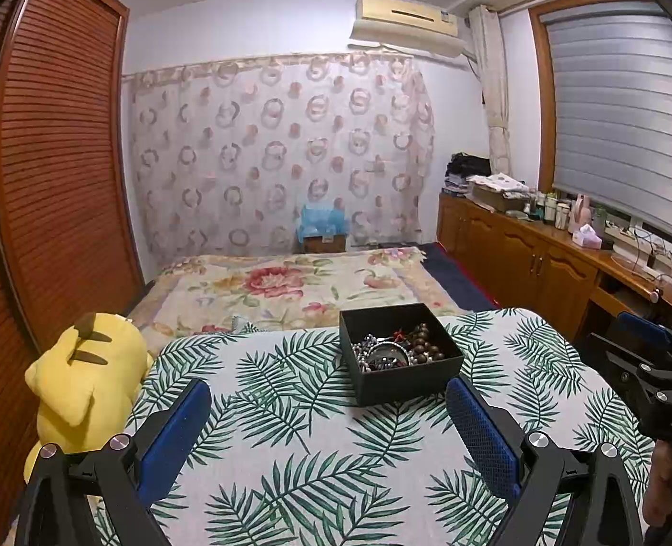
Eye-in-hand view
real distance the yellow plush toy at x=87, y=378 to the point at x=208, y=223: 1.80 meters
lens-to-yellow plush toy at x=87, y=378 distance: 0.40 meters
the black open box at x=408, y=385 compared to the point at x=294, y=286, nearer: the black open box at x=408, y=385
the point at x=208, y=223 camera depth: 2.04 meters
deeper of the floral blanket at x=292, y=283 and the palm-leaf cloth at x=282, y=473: the floral blanket
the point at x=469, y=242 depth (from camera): 1.95 meters
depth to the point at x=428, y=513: 0.19 meters
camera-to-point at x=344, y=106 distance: 1.91 meters
